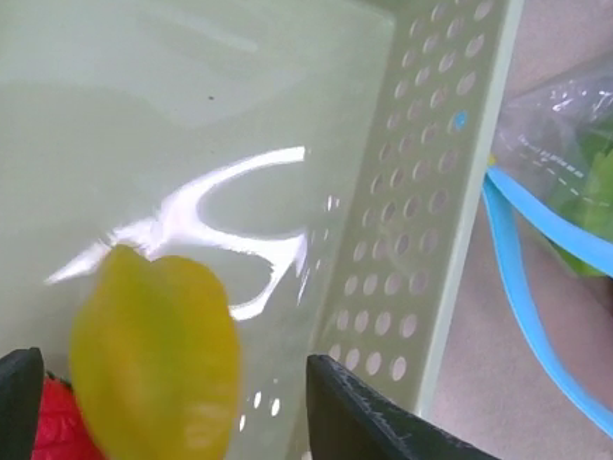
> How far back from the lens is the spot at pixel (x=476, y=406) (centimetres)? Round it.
About 30 centimeters.
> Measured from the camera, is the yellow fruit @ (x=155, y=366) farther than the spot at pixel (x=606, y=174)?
no
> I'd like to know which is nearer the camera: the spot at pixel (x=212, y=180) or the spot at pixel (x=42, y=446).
The spot at pixel (x=42, y=446) is closer to the camera.
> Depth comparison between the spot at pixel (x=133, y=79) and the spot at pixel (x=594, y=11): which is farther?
It would be the spot at pixel (x=594, y=11).
